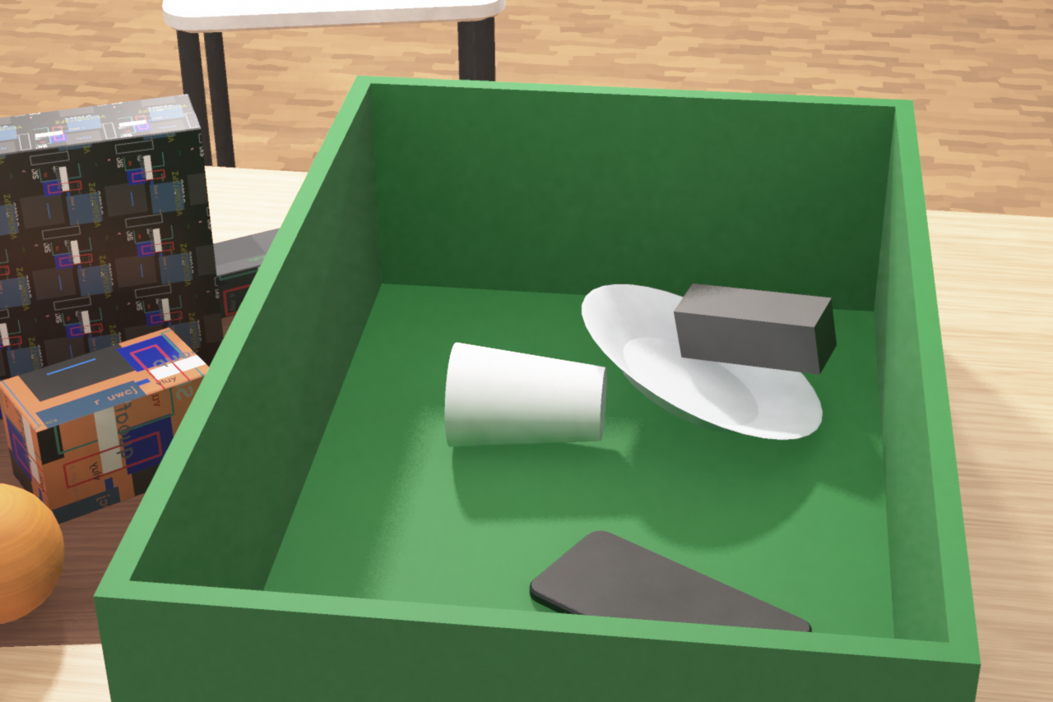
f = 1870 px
Input: Estimate depth: the plate at [691, 382]. Report lengths in m. No need to be exact. Tell me briefly.
Output: Depth: 1.3 metres.
Input: Estimate depth: the box at [99, 421]. Report lengths in m. No need to be exact. Tell me briefly.
Output: Depth: 1.2 metres.
Input: Estimate depth: the point at [840, 325]. Report lengths in m. No need to be exact. Tell me briefly.
Output: Depth: 1.4 metres.
Input: Estimate depth: the point at [951, 649]. Report lengths in m. No need to be exact. Tell me briefly.
Output: Depth: 0.8 metres.
Input: Estimate depth: the block at [756, 328]. Report lengths in m. No need to be exact. Tell me briefly.
Output: Depth: 1.3 metres.
Input: Estimate depth: the point at [797, 297]. Report lengths in m. No need to be exact. Tell me briefly.
Output: Depth: 1.3 metres.
Input: What depth does the camera see the cup at [521, 399] at, in m? No need to be exact. Tell me briefly.
Output: Roughly 1.2 metres from the viewpoint.
Input: The point at [971, 502] or the point at [211, 184]: which one is nearer the camera? Answer in a sentence.
Output: The point at [971, 502] is closer to the camera.
